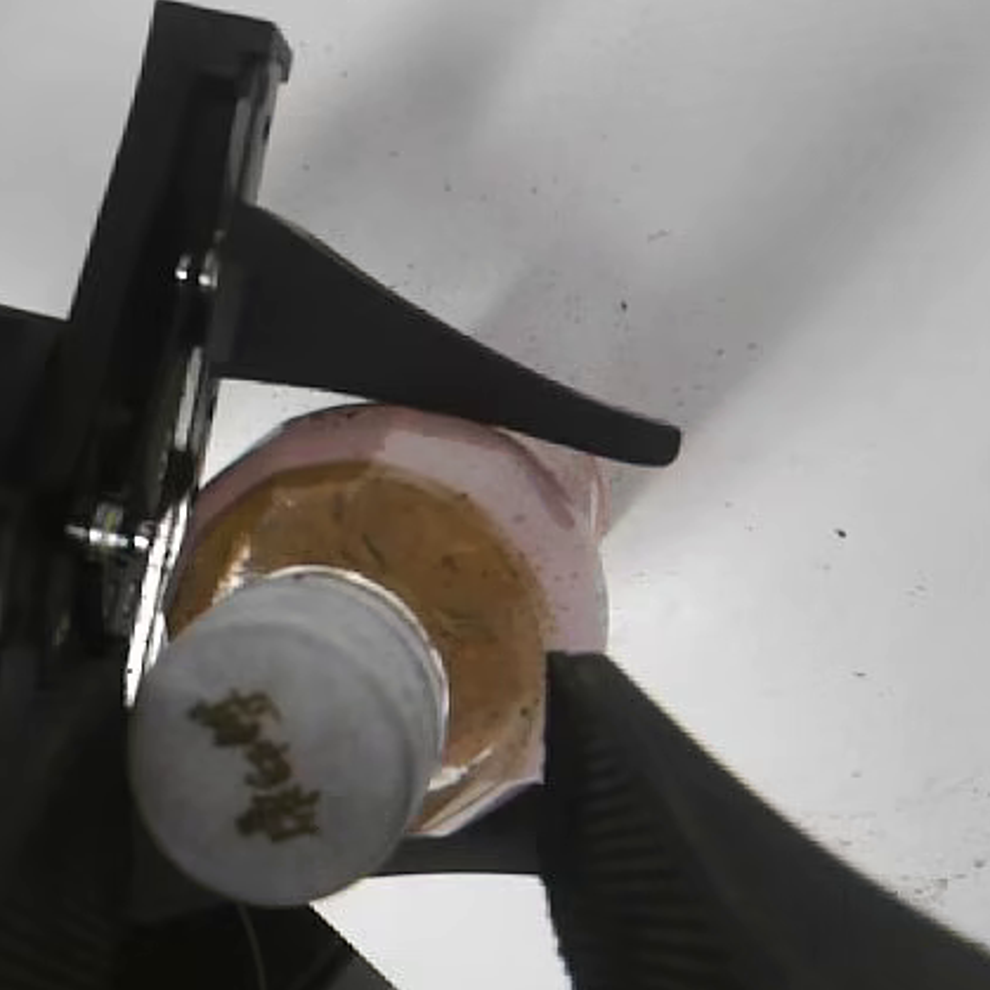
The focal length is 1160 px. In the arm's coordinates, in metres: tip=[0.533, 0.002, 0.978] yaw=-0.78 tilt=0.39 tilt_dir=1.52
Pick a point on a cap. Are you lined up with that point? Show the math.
Cap: at (284, 733)
Where the gripper would land: (342, 750)
Offset right in the image ~ -0.004 m
Offset up in the image ~ 0.005 m
Image right, in the arm's axes = (cos(yaw), sin(yaw)) = (cos(-0.78), sin(-0.78)) = (0.711, -0.703)
Image up, in the arm's axes = (-sin(yaw), cos(yaw)) = (0.703, 0.711)
Move = offset right * image right + offset up * image up = -0.004 * (0.711, -0.703) + 0.005 * (0.703, 0.711) = (0.001, 0.006) m
Target = tip + move = (0.533, 0.002) + (0.001, 0.006) = (0.534, 0.008) m
Distance to move = sqrt(0.001**2 + 0.006**2) = 0.006 m
Lined up (within 0.02 m)? 0.006 < 0.02, so yes
